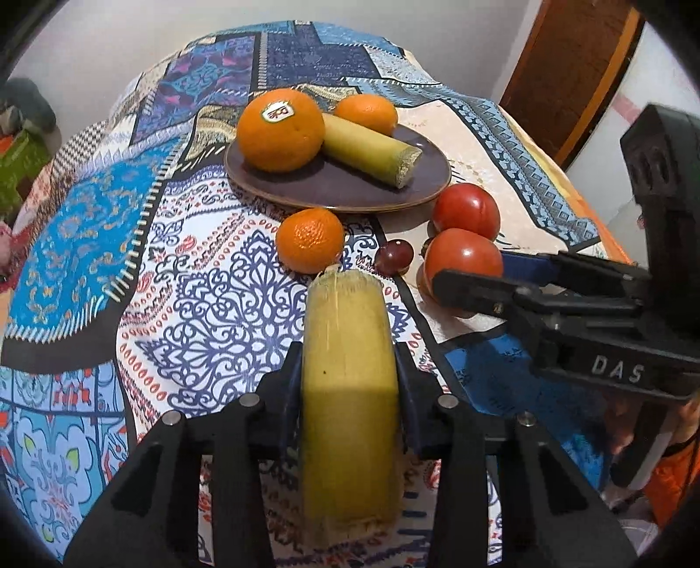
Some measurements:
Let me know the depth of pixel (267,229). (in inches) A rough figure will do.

~6 in

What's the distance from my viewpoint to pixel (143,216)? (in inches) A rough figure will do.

~6 in

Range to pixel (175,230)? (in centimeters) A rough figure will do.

~16 cm

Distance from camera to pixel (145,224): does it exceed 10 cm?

Yes

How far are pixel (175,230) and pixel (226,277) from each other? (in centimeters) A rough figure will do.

~7 cm

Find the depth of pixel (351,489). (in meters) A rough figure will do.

~0.06 m

